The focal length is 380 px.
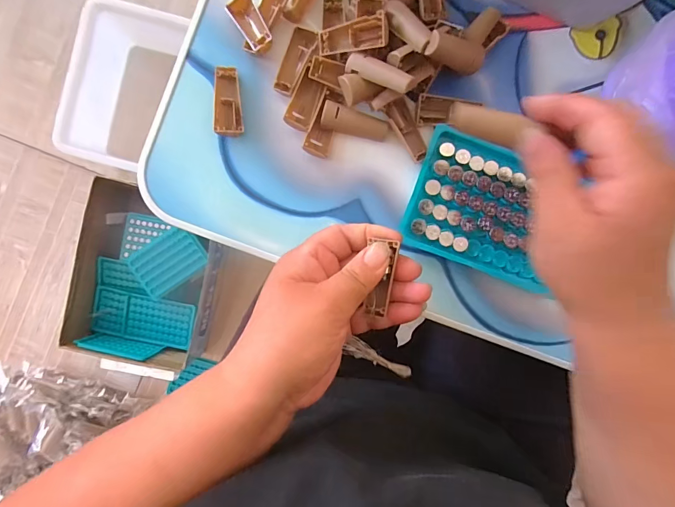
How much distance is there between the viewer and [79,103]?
0.700 meters

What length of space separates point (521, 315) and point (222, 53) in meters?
0.300

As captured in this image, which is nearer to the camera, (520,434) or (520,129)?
(520,129)

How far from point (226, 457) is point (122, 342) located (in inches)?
25.24

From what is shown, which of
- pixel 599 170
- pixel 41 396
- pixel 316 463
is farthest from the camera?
pixel 41 396

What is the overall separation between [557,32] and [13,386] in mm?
926

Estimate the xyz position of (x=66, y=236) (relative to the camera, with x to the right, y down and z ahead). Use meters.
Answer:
(-0.567, -0.036, 0.803)

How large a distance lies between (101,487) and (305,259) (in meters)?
0.161

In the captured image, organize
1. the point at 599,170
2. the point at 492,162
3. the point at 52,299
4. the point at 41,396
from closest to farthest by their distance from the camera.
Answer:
the point at 599,170 < the point at 492,162 < the point at 41,396 < the point at 52,299

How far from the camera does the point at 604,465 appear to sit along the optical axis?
0.229 m

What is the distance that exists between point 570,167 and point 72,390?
901mm

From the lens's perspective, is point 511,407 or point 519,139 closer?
point 519,139

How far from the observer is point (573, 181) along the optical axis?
19.6 cm

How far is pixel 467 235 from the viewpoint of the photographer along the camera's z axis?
29.4cm

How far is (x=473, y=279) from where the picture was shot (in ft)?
1.000

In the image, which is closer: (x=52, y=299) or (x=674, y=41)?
(x=674, y=41)

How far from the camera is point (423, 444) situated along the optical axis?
269 mm

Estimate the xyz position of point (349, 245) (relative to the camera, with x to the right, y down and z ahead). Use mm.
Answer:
(8, -6, 253)

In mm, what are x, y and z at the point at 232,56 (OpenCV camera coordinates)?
(-80, -152, 295)

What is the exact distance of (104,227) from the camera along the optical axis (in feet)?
2.263

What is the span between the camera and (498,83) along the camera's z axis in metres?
0.300

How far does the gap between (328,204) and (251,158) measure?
0.069 meters

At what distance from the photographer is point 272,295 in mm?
214
